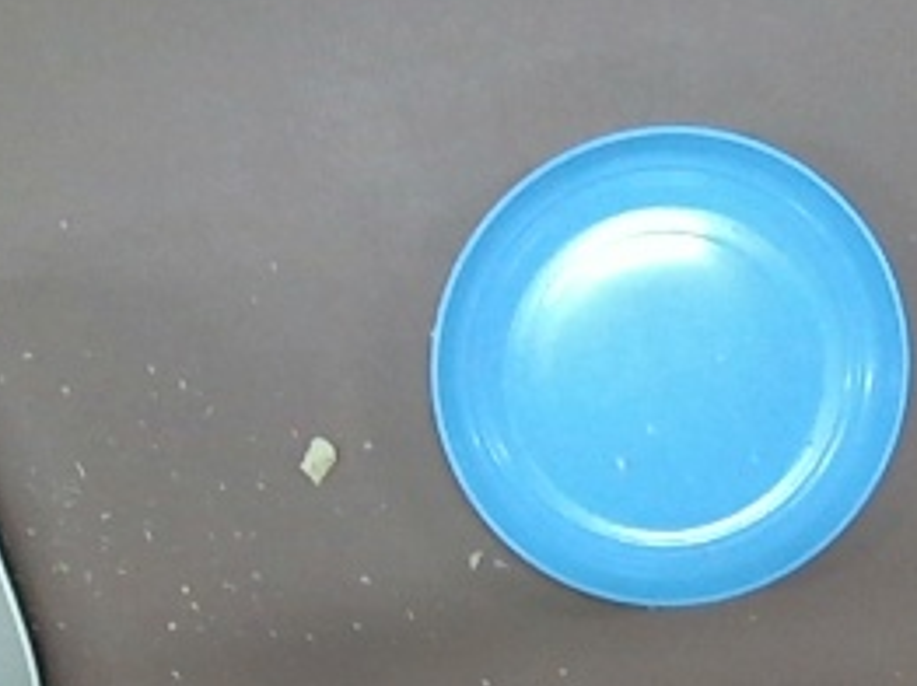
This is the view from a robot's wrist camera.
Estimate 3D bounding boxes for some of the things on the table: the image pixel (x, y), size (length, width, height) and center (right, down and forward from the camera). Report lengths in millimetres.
- blue plate: [670, 365]; [193, 192, 20]; [89, 12, 575] mm

